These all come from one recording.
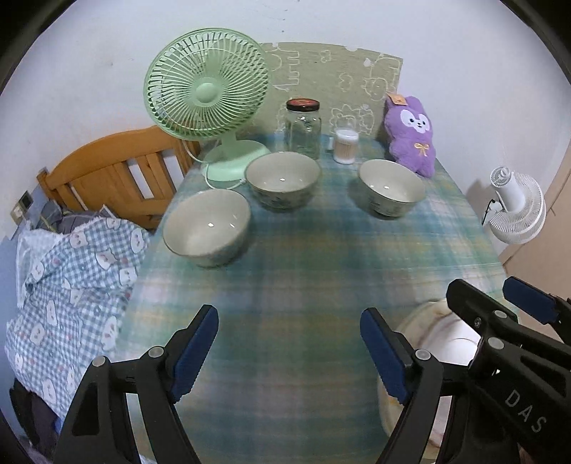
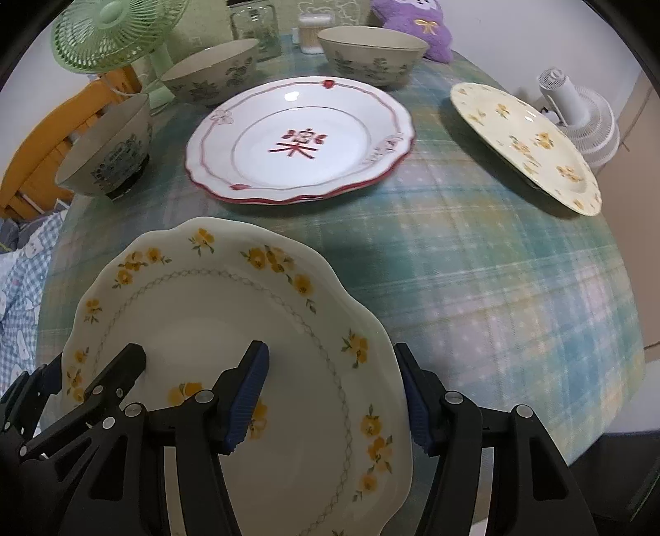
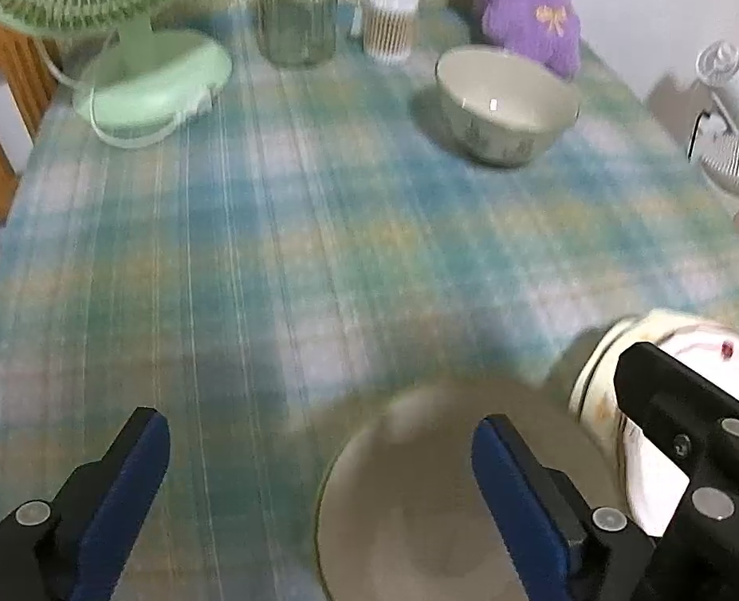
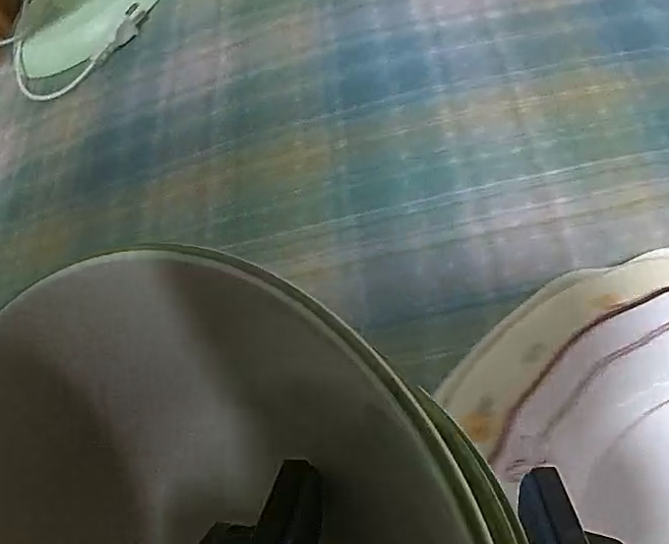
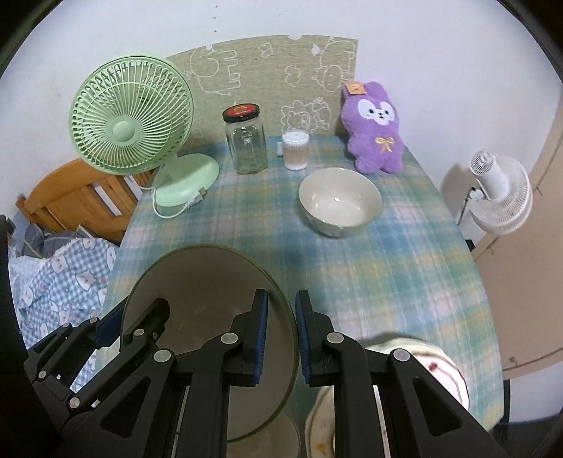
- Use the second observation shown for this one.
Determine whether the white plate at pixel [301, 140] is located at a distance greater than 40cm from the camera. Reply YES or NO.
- NO
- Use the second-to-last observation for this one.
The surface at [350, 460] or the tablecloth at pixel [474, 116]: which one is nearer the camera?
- I'd say the surface at [350, 460].
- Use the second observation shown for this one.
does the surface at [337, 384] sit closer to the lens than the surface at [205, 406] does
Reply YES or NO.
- NO
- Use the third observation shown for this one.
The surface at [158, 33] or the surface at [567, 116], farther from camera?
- The surface at [158, 33] is farther.
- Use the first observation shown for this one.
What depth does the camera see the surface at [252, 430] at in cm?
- About 18.4cm from the camera.
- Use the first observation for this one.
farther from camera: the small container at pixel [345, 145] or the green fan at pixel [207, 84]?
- the small container
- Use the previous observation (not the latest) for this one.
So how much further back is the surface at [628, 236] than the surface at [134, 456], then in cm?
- Estimated 13.2cm.
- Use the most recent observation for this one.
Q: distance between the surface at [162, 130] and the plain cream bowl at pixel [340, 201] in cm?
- About 30.9cm, straight-line.
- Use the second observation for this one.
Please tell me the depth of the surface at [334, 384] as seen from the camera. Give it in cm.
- It's about 10.7cm away.
